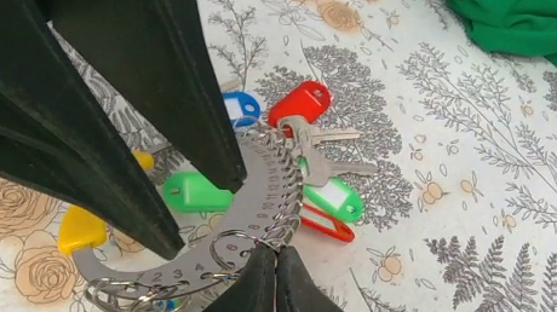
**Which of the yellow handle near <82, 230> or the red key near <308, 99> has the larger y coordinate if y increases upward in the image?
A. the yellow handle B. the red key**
B. the red key

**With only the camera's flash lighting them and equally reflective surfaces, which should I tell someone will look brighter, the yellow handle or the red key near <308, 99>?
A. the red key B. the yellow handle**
B. the yellow handle

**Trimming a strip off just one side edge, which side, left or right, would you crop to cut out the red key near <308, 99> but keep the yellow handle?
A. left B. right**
B. right

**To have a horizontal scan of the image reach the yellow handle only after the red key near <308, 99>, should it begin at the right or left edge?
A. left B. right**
B. right

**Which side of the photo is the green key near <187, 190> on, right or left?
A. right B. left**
B. left

